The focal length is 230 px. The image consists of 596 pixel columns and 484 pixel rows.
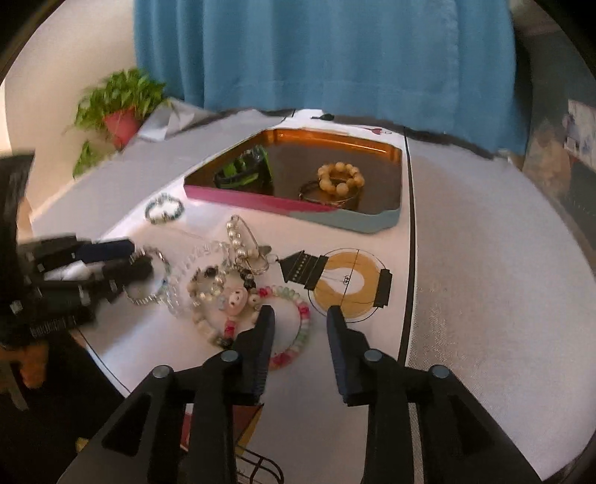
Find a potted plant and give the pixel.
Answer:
(119, 108)

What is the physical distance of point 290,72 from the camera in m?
0.489

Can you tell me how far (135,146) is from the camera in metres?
0.562

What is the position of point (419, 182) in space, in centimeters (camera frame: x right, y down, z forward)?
(15.9, -9.2, 26.4)

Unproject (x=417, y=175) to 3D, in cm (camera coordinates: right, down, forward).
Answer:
(16.6, -10.7, 28.0)

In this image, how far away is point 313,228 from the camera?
192mm

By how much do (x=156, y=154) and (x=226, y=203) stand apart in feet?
1.215

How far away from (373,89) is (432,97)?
0.466 ft

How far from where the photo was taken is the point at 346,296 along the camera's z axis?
0.465 ft

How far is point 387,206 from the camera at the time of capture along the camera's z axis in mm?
215

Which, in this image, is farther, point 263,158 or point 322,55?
point 322,55

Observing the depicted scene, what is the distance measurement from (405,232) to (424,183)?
130 millimetres

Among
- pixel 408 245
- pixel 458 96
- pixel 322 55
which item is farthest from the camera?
pixel 322 55

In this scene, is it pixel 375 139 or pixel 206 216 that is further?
pixel 375 139

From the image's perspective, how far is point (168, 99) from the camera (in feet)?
1.638

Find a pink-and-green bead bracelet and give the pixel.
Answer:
(304, 335)

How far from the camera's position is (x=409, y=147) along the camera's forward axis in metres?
0.384

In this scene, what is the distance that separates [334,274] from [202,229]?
126mm

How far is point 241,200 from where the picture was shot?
0.214m
